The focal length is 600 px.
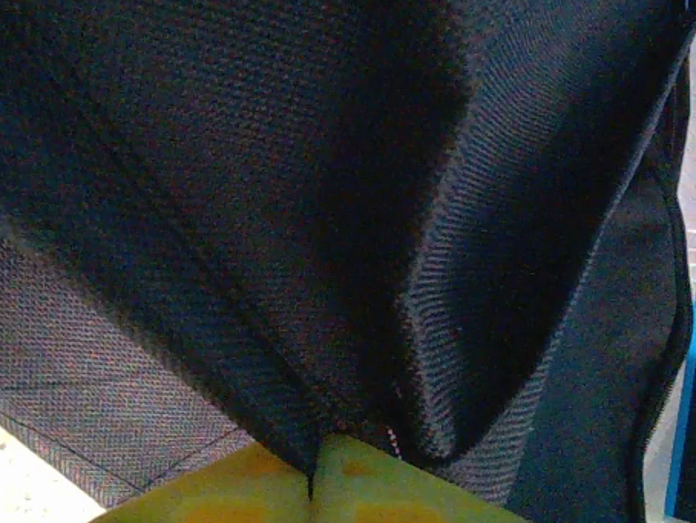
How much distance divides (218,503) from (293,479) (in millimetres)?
10

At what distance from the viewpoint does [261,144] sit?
0.085 meters

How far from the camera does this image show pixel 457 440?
96mm

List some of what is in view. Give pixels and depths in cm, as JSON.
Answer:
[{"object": "backpack fabric", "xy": [275, 190], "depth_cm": 8.8}]

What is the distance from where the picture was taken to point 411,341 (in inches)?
3.60

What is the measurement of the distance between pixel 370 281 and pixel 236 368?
0.027 m

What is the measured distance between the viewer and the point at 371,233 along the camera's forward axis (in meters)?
0.094

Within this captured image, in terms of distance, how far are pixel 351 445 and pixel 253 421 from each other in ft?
0.055

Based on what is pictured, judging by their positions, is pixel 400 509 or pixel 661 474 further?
pixel 661 474

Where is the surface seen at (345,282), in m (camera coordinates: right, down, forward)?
(0.000, 0.003, 0.092)

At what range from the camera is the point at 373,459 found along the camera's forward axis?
0.267ft

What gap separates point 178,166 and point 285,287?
0.023 metres

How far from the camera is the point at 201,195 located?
0.082 m

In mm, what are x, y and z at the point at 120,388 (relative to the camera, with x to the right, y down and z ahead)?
(-45, 25, 115)

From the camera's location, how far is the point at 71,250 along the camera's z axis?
66mm

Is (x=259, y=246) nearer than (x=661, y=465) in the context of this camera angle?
Yes

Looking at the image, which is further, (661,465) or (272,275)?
(661,465)

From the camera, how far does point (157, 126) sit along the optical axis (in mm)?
78
